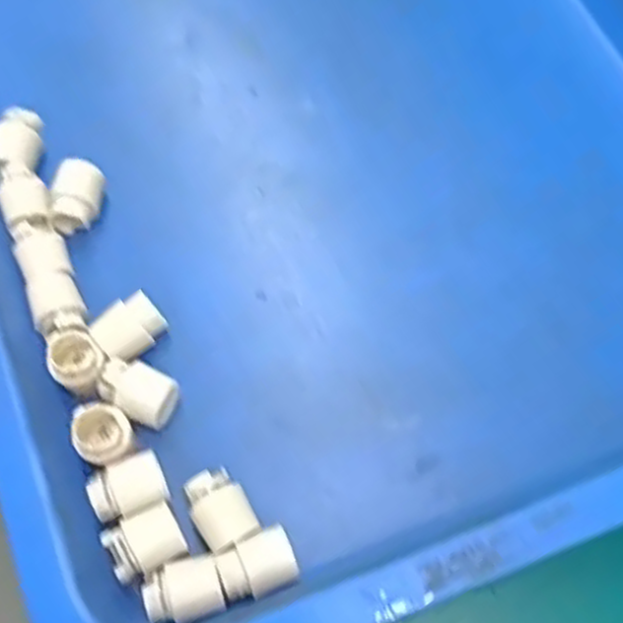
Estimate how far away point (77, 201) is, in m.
0.33
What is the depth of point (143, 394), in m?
0.29
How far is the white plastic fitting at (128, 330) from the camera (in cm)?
31.5
